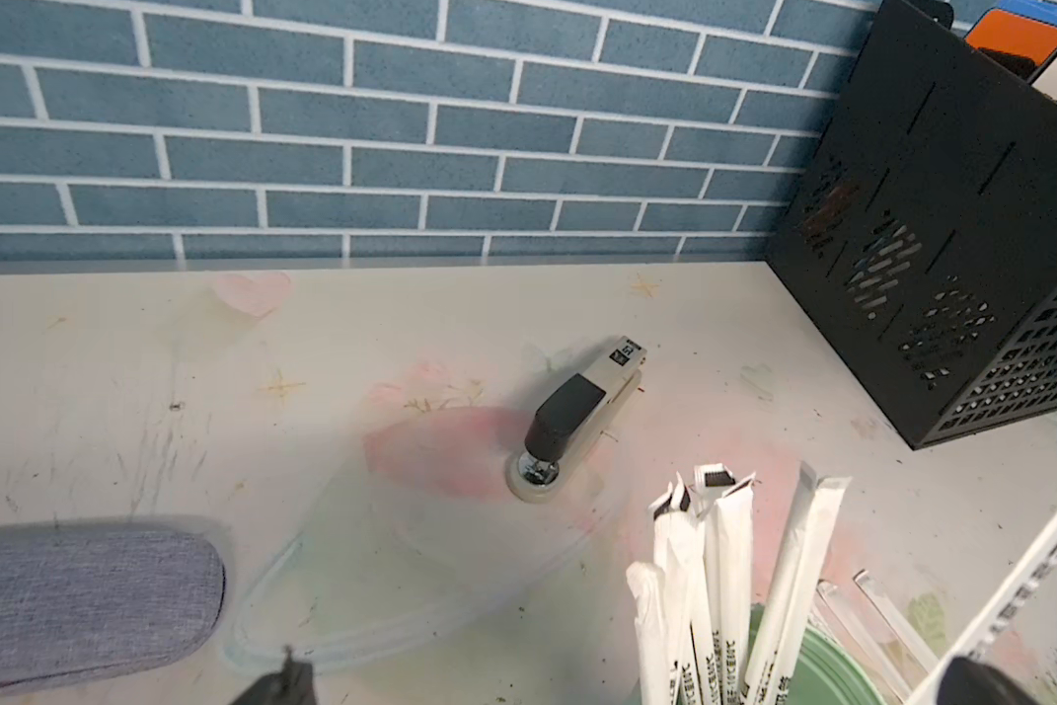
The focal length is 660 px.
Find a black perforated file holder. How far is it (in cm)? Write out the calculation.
Location: (971, 224)
Endpoints: (889, 419), (1042, 95)
Size in the image = √((1042 − 889)² + (419 − 95)²) = 358 px
True size ≈ 27.2 cm
Distance from the camera = focal length × true size ÷ size in the image = 660 × 27.2 ÷ 358 = 50.1 cm
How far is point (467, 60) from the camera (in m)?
0.494
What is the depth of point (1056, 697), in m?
0.458
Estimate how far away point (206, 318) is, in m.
0.468
